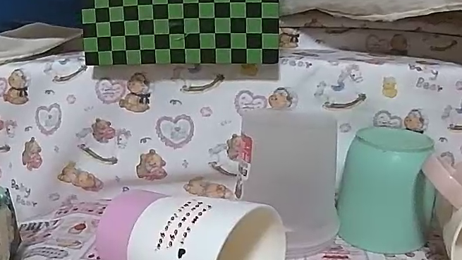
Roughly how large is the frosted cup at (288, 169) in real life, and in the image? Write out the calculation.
Real span ~ 11.4 cm
Edge pixels: (287, 112), (290, 256)
Span in pixels = sqrt((290 - 287)**2 + (256 - 112)**2) = 144 px
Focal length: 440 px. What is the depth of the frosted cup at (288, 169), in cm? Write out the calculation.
Depth = focal length * real span / span in pixels = 440 * 11.4 / 144 = 34.8 cm
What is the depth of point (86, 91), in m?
0.41
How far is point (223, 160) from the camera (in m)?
0.41
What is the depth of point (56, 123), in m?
0.42
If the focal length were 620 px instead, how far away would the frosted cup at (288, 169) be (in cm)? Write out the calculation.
Depth = focal length * real span / span in pixels = 620 * 11.4 / 144 = 49.1 cm
